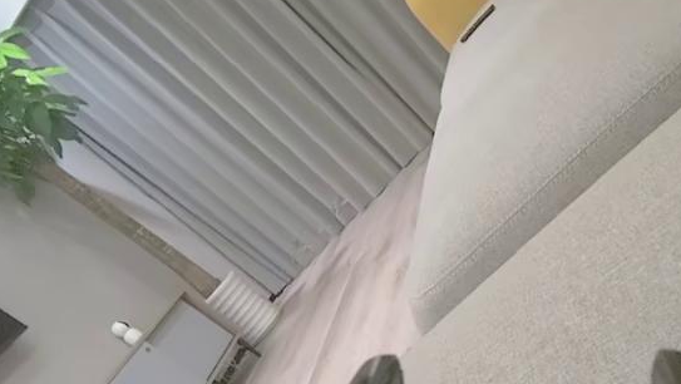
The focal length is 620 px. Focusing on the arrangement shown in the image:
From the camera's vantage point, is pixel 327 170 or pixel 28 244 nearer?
pixel 28 244

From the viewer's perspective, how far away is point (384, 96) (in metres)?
4.046

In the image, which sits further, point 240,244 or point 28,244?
point 240,244

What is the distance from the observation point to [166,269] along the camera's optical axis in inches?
162.14

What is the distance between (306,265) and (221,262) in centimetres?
54.2

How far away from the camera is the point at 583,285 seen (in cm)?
30.8

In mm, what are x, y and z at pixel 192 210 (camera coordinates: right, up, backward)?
(-944, -146, -4561)

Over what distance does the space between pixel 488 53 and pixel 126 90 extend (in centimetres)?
326.5

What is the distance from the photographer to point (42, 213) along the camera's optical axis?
12.579 feet

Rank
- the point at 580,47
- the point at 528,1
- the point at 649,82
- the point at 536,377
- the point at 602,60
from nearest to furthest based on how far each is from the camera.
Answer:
the point at 536,377
the point at 649,82
the point at 602,60
the point at 580,47
the point at 528,1

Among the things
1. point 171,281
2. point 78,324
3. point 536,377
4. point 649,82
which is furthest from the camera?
point 171,281

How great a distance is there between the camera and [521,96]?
0.847 metres

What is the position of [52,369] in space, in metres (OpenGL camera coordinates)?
(-1.290, -0.822, -3.128)

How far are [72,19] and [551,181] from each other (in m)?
4.115

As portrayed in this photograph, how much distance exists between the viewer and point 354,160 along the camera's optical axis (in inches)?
165.66

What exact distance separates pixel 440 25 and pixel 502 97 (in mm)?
2138

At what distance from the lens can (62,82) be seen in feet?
14.262

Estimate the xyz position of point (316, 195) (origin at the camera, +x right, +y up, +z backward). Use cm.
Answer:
(-14.5, -2.9, -433.4)

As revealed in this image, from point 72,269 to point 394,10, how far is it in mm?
2245

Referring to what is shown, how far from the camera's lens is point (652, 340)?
0.228 metres

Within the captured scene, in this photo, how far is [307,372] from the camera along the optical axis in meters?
2.373

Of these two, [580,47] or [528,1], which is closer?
[580,47]

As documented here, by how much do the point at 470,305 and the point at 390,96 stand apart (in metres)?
3.662
